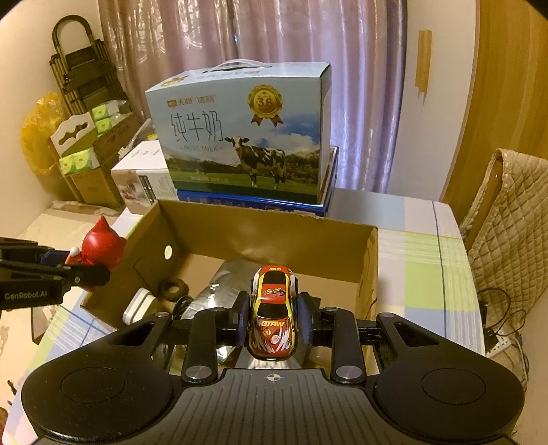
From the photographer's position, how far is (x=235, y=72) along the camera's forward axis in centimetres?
30.1

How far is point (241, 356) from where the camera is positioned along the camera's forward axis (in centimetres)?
28.8

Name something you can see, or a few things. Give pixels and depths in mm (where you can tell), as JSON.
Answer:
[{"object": "brown ring", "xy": [173, 287]}, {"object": "cardboard box", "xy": [266, 222], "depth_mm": 354}, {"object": "white charger", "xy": [138, 304], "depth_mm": 327}, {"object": "silver foil bag", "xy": [226, 280], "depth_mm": 354}]

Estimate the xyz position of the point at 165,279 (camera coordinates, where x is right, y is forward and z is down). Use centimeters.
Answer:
(-18.7, 41.8, 7.4)

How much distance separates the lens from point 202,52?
3.769 ft

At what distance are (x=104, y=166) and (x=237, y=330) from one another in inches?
47.58

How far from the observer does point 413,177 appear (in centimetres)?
79.8

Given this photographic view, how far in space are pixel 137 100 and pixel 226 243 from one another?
1708mm

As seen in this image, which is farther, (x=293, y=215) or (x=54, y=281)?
(x=293, y=215)

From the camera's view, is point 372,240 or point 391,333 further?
point 372,240

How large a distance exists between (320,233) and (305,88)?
0.190 meters

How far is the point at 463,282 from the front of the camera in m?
0.365

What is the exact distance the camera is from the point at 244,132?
34.1 cm

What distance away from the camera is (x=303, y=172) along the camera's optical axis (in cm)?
36.1

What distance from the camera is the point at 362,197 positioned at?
0.549 m

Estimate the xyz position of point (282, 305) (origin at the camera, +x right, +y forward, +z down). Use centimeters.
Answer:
(0.5, 13.1, 3.6)

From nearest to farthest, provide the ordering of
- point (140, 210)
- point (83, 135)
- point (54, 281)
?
point (54, 281)
point (140, 210)
point (83, 135)

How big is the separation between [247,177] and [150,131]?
961 mm
